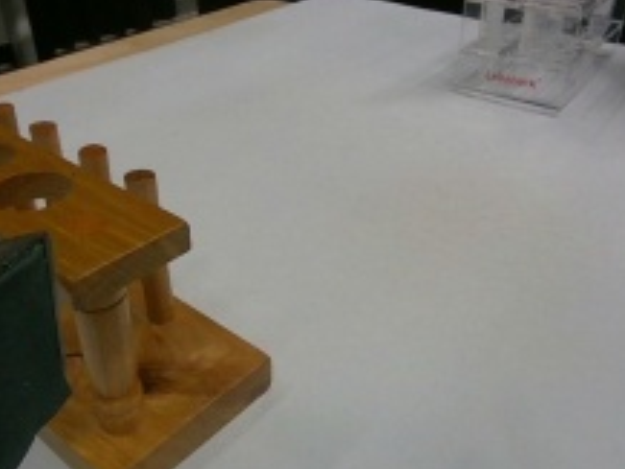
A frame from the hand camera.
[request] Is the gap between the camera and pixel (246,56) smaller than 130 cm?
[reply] yes
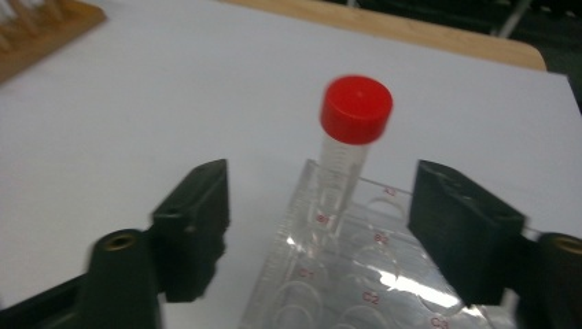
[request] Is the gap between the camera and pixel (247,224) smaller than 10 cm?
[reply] no
